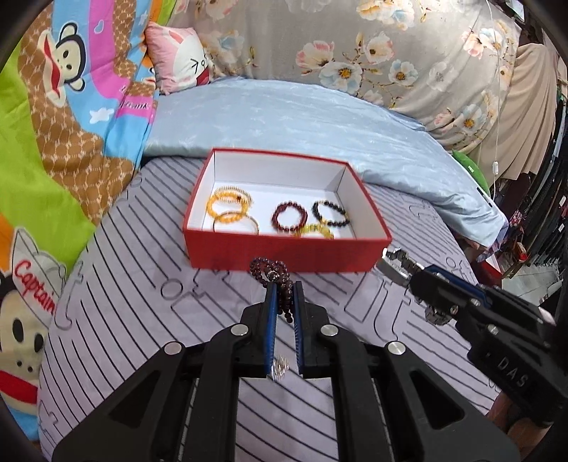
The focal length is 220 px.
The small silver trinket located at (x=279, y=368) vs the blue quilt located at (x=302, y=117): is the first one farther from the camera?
No

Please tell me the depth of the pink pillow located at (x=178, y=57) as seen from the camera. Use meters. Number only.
0.574

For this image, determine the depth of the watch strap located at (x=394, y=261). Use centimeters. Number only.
14.1

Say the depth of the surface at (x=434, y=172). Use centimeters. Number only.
55.9

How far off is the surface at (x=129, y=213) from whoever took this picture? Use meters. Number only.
0.266

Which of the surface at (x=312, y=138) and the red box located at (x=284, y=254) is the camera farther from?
surface at (x=312, y=138)

